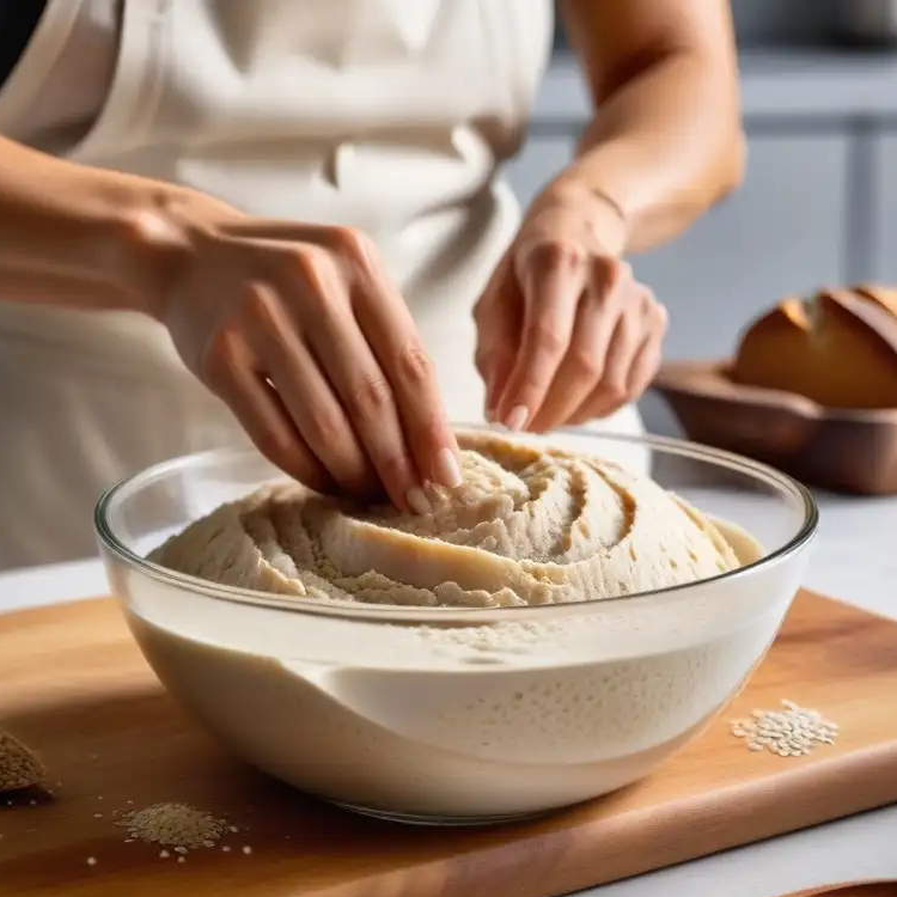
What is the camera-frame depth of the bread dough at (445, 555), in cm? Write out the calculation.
Edges: (159, 548), (756, 551)
True size parallel to the image plane ≈ 26.7 cm
Size in pixels = √((756 - 159)² + (551 - 548)²) = 597 px
Focal length ≈ 1710 px
Distance = focal length × true size / size in pixels = 1710 × 26.7 / 597 = 76.5 cm
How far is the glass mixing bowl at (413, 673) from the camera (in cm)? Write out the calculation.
Edges: (95, 529), (817, 529)
True size parallel to the image plane ≈ 28.6 cm
Size in pixels = 817 - 95 = 722 px
Distance = focal length × true size / size in pixels = 1710 × 28.6 / 722 = 67.7 cm
